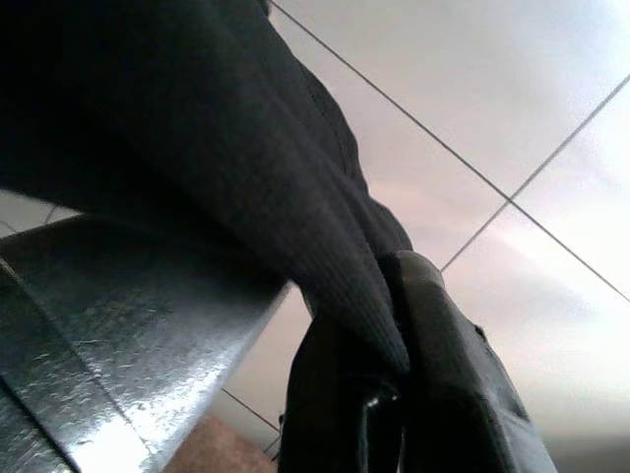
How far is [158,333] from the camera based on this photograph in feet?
0.293

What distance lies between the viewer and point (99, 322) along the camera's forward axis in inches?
3.26

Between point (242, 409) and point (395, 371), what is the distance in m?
0.782

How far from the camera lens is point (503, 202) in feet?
1.885

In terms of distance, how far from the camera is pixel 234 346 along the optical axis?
99mm

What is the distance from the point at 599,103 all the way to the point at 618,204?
0.148m

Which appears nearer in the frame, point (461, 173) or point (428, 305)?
point (428, 305)

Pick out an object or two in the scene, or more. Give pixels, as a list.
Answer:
- dark garment (247,168)

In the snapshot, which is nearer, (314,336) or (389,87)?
(314,336)

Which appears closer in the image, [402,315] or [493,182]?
[402,315]

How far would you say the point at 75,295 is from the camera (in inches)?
3.21

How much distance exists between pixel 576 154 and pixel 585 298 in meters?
0.233

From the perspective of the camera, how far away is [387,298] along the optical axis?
0.224ft

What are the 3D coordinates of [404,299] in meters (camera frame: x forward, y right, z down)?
(0.070, 0.015, 0.012)

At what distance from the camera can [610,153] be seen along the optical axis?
20.85 inches

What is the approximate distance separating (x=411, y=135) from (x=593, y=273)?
0.352m

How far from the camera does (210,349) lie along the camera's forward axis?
94 mm

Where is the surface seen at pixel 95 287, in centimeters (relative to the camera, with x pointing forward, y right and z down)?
(8.4, -4.7, 1.2)
